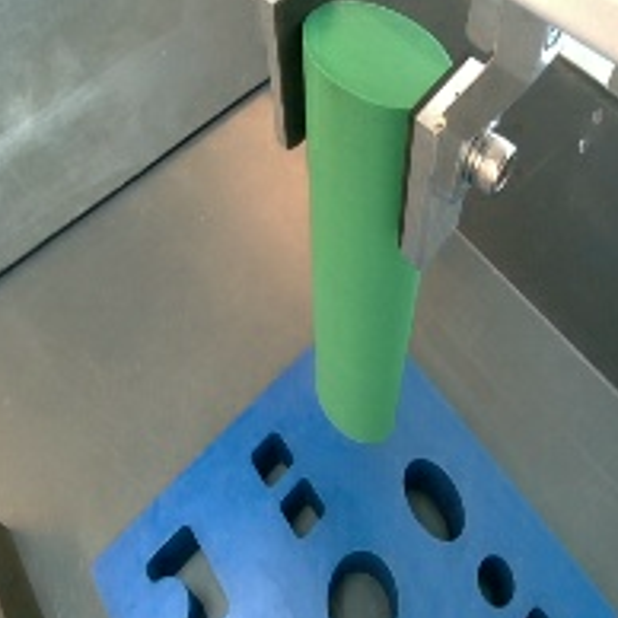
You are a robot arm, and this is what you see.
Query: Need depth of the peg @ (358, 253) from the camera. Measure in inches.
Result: roughly 5.7in
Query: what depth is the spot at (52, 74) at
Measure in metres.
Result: roughly 0.496m
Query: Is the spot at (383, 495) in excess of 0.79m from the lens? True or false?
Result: false
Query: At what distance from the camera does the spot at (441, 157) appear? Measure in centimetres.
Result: roughly 11.0cm
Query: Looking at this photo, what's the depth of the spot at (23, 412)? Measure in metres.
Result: roughly 0.418m
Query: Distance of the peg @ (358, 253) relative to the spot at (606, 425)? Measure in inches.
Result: roughly 13.5in
